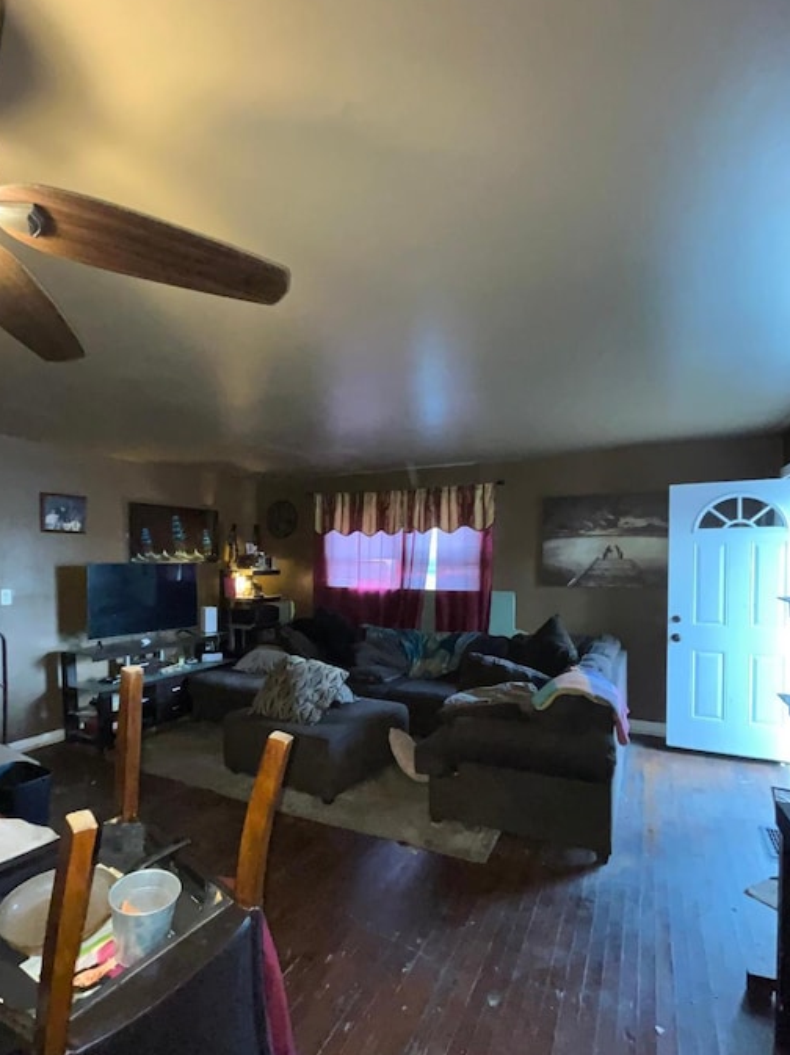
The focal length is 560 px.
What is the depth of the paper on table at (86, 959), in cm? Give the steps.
Endpoints: (19, 969), (112, 924)
Actual size: about 17.7 cm
Size in pixels = sqrt((112 - 19)^2 + (969 - 924)^2) = 103 px
Depth = focal length * actual size / size in pixels = 560 * 17.7 / 103 = 96.2 cm
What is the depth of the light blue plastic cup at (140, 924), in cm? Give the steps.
Endpoints: (134, 871), (134, 965)
Actual size: about 16.5 cm
Size in pixels = 965 - 871 = 94 px
Depth = focal length * actual size / size in pixels = 560 * 16.5 / 94 = 98.3 cm
